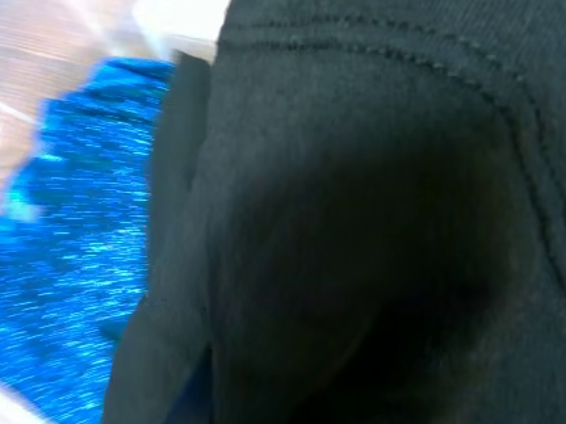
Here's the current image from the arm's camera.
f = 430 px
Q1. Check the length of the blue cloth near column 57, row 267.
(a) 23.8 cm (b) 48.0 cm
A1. (a) 23.8 cm

